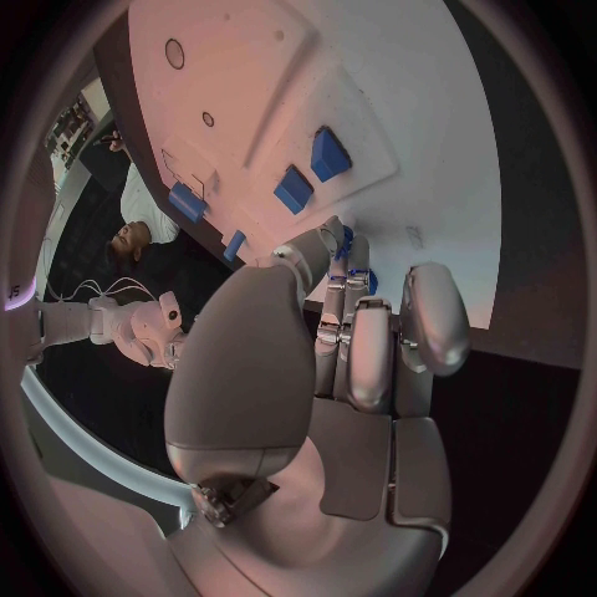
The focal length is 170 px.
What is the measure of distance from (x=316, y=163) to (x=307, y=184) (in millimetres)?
38

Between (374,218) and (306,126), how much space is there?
70 millimetres

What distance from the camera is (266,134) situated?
9.6cm

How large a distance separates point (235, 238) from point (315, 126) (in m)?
0.185

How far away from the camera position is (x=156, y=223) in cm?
81.5

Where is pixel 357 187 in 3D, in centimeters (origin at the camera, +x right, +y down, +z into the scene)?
(3.5, -5.5, 9.2)

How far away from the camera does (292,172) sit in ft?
0.337

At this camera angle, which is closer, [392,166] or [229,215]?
[392,166]

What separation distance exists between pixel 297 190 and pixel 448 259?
0.118 metres

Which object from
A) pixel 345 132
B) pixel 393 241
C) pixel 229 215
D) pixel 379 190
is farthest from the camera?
pixel 229 215

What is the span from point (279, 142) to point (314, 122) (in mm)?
30

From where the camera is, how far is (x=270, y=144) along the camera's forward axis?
0.102m

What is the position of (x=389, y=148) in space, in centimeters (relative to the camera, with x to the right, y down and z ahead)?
(4.7, -6.3, 6.7)

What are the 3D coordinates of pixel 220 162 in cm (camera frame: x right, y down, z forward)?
(-8.3, -11.4, 14.1)

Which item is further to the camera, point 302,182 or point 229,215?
point 229,215

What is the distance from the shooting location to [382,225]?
113 mm

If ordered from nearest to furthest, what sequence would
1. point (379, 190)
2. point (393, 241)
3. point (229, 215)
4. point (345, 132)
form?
point (345, 132) < point (379, 190) < point (393, 241) < point (229, 215)

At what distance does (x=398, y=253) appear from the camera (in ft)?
0.407

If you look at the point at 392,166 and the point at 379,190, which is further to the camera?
the point at 379,190

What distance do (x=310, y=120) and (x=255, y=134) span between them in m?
0.045

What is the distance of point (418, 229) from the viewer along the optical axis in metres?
0.095

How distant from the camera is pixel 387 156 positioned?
69 mm

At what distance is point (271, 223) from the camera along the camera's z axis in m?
0.195
